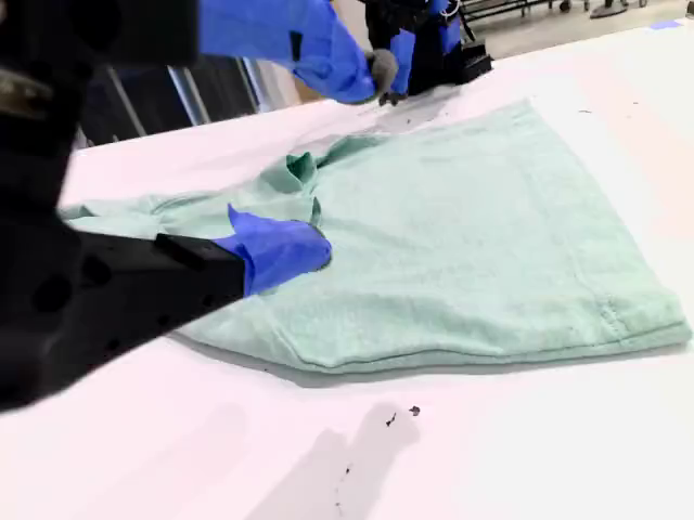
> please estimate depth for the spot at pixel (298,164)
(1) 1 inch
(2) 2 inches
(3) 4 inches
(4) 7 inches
(3)
